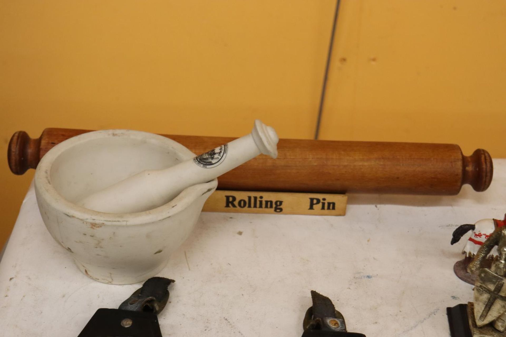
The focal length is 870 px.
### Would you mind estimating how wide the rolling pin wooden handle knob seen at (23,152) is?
1.5 inches.

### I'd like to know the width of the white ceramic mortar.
4.8 inches.

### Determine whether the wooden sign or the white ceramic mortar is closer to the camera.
The white ceramic mortar.

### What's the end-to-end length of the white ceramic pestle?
6.5 inches.

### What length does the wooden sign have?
5.0 inches.

